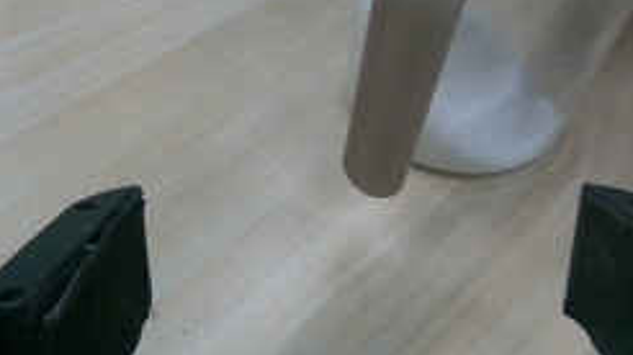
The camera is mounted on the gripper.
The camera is 5.6 in above the table.
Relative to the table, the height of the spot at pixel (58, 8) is 0.0 in.
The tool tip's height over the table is 1.9 in.
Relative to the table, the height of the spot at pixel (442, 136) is 0.7 in.
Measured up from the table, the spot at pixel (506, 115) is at 1.1 in.
